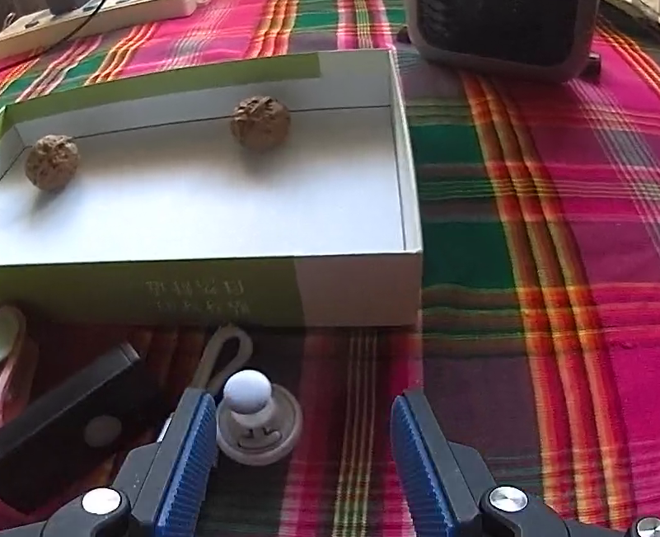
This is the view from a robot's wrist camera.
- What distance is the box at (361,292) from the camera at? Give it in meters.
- 0.159 meters.
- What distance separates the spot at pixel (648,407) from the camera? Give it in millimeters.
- 140 millimeters.
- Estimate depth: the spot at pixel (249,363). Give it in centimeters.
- 16.7 centimeters.
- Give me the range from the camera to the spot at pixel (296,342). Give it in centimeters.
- 17.1 centimeters.
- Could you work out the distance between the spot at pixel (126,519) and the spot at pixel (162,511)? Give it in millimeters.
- 6 millimeters.
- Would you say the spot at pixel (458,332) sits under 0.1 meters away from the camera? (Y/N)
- N.
